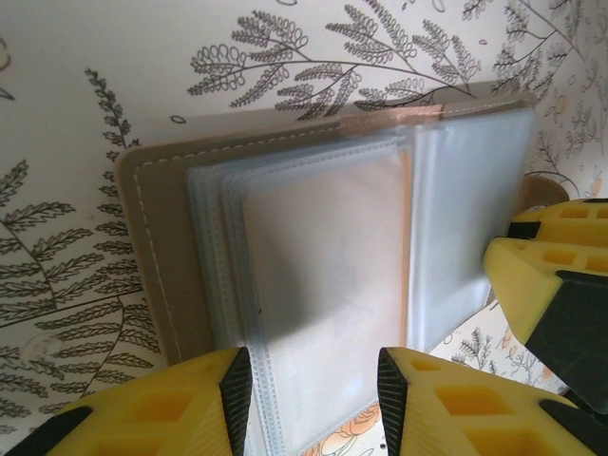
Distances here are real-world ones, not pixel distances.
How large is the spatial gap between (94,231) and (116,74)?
0.107 feet

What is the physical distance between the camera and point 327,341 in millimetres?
111

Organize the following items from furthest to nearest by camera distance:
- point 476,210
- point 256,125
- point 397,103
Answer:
point 476,210
point 397,103
point 256,125

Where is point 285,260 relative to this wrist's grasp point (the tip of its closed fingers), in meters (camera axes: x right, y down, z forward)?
(-0.007, -0.026, 0.001)

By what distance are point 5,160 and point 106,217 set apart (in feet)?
0.065

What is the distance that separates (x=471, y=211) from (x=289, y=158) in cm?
8.9

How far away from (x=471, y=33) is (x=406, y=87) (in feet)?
0.122

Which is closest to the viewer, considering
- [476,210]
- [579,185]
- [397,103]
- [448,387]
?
[448,387]

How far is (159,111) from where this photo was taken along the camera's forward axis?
7.9 cm

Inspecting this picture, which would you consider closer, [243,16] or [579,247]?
[243,16]

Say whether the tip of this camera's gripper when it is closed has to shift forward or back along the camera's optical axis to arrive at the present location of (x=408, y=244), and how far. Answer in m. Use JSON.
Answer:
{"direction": "forward", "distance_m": 0.032}

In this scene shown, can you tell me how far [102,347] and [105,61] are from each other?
0.063 metres

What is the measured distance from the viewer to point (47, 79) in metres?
0.067

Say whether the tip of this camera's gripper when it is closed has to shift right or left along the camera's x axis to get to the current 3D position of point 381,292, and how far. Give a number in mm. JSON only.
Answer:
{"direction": "right", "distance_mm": 23}

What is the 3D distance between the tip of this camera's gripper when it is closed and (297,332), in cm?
1.2

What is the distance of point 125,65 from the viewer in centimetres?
7.4

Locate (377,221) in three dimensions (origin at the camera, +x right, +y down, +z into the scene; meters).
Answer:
(0.021, -0.002, 0.112)

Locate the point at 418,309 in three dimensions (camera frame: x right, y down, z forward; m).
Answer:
(0.043, 0.031, 0.144)

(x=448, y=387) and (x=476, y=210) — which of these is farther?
(x=476, y=210)

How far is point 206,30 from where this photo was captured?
0.264ft

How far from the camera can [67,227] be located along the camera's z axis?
0.248ft

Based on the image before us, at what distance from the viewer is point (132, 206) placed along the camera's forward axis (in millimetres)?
79

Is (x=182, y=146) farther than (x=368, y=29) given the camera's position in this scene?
No

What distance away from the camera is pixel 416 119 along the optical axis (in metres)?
0.119

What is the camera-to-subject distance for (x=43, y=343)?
0.079m

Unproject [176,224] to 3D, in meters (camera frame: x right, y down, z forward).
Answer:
(-0.030, -0.001, 0.085)
